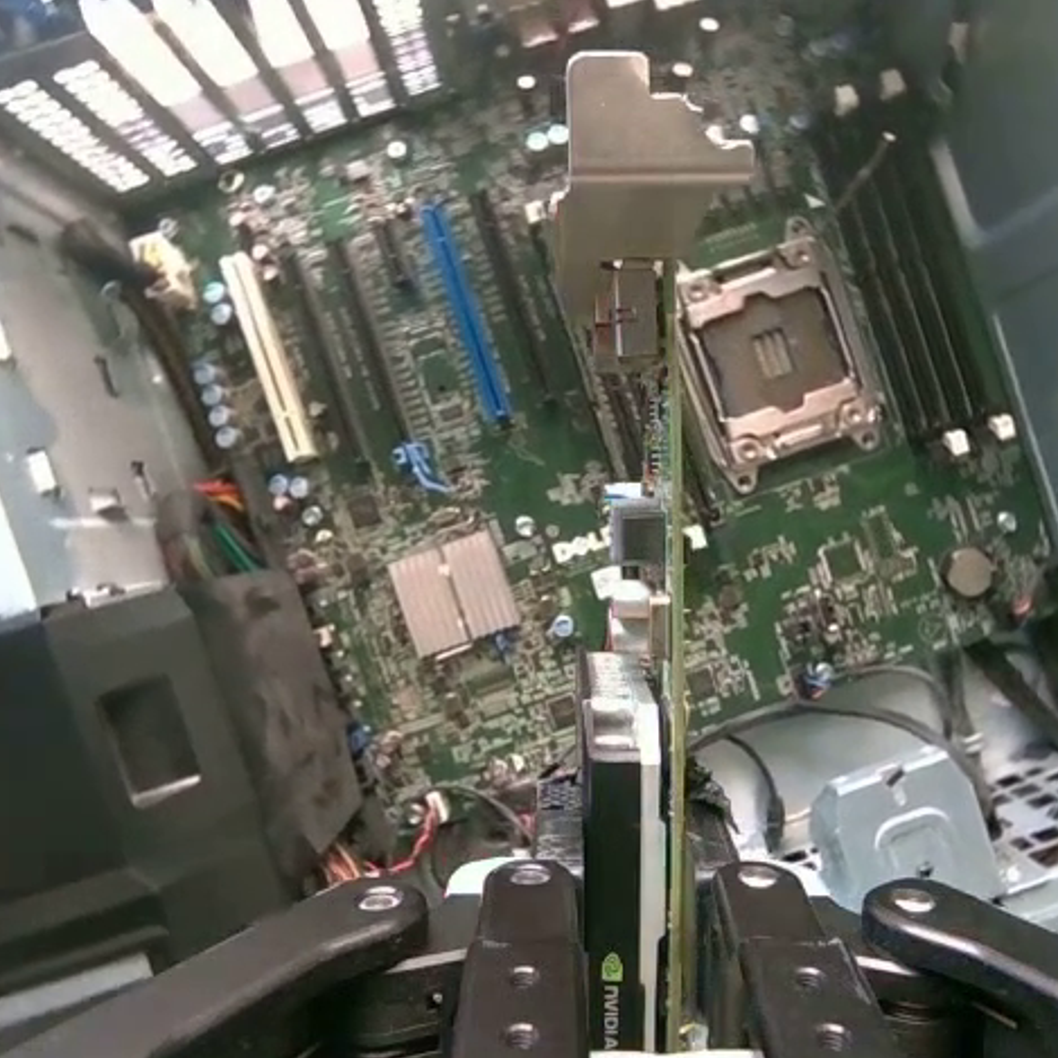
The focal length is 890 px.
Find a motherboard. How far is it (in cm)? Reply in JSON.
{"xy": [438, 450], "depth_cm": 37.0}
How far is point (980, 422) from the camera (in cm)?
36.5
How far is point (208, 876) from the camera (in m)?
0.241
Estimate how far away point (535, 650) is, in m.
0.373
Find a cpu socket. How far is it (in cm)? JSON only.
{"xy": [779, 371], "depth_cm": 37.1}
